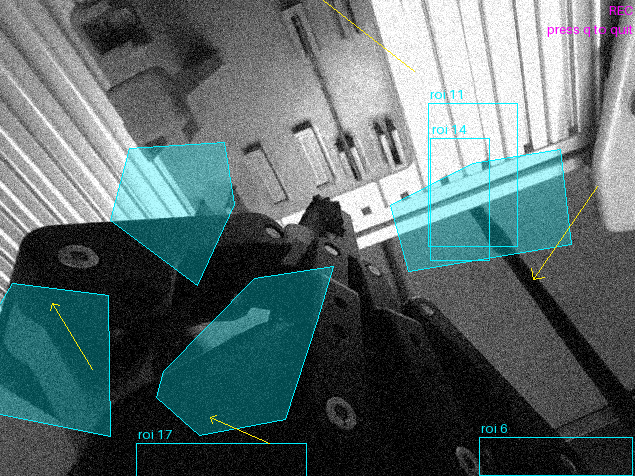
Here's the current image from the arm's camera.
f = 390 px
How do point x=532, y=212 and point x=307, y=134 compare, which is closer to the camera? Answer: Point x=307, y=134.
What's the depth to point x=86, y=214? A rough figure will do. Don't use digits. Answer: Thirty-eight centimetres.
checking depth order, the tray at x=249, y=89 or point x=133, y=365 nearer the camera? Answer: Point x=133, y=365.
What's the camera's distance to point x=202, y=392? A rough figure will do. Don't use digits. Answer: Six centimetres.
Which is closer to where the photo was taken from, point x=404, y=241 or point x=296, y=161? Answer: Point x=296, y=161.
